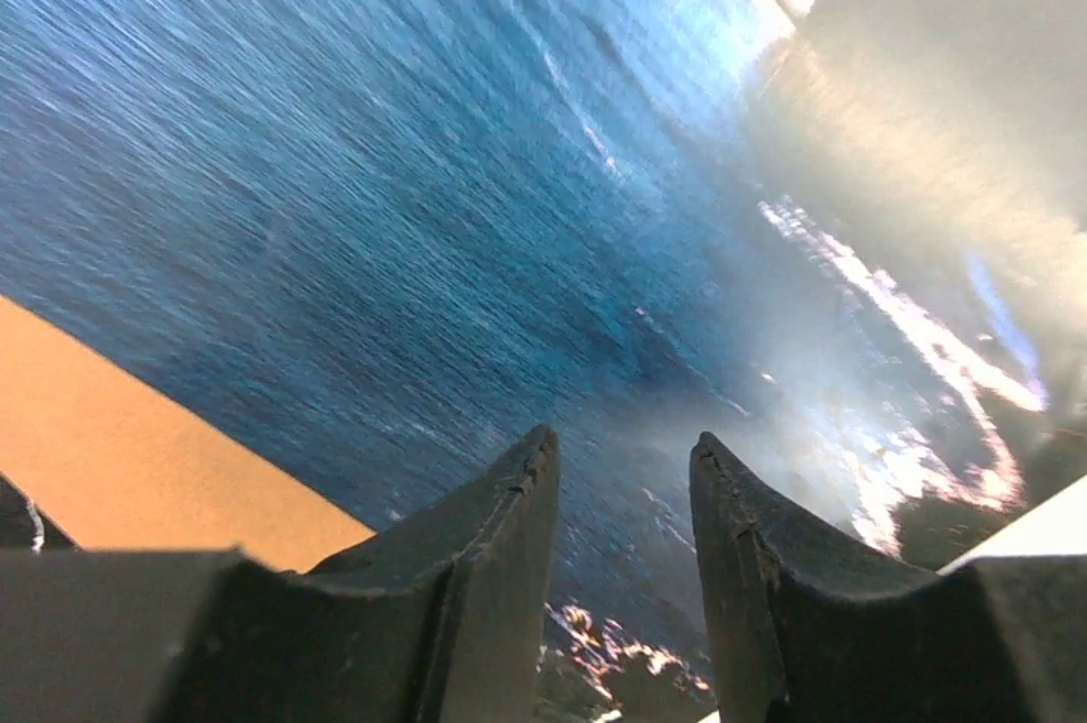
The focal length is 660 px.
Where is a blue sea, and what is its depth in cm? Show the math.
Location: (400, 214)
Endpoints: (75, 334), (949, 334)
Size in the image = 949 - 75 = 874 px
True size ≈ 21.2 cm
Distance = focal length × true size / size in the image = 660 × 21.2 / 874 = 16.0 cm
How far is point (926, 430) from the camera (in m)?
0.175
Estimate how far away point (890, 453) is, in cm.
17.8
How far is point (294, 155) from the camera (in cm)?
14.0
